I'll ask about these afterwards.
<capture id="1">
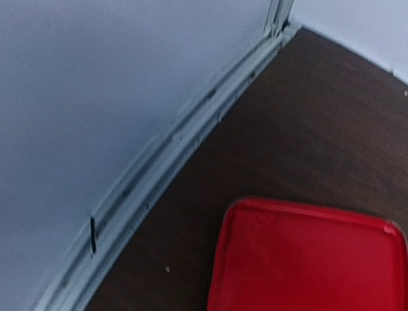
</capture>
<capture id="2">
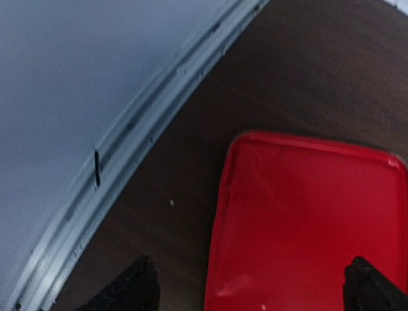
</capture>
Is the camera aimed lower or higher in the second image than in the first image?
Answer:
lower
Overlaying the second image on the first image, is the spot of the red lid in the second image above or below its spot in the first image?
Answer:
above
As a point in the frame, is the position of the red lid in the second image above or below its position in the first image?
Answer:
above
